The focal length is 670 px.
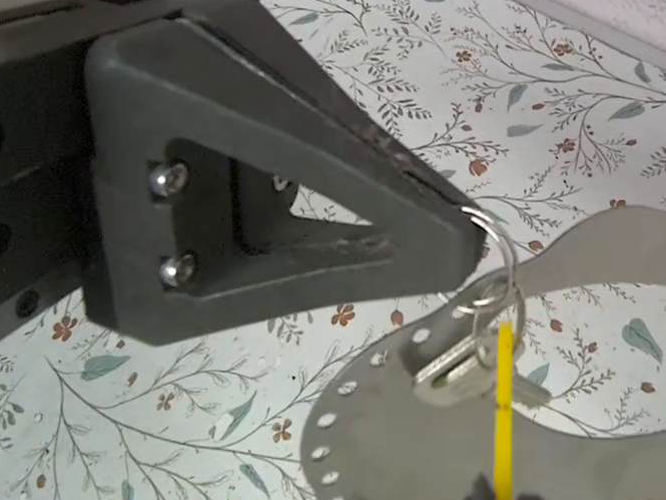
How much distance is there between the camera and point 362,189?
0.137 m

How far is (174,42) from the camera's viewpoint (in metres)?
0.144

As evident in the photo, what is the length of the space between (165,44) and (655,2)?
1.756 ft

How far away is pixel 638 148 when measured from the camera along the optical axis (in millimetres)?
491

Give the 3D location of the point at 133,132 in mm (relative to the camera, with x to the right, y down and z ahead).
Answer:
(-37, -22, 143)

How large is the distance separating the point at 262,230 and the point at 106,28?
57 millimetres

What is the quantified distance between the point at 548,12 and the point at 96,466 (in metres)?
0.495

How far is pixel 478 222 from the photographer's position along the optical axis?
5.46 inches

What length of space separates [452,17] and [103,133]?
1.808ft

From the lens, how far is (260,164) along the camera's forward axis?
14.1cm

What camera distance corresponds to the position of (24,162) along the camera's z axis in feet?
0.452

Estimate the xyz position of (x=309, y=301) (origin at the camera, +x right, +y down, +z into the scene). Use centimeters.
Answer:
(-0.3, 1.0, 15.5)

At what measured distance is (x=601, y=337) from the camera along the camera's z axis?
42.7cm

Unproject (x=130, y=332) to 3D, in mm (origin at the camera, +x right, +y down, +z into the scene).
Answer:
(-42, 16, 171)

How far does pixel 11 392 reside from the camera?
549mm

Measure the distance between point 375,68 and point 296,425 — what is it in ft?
1.020

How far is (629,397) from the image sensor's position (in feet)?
1.318
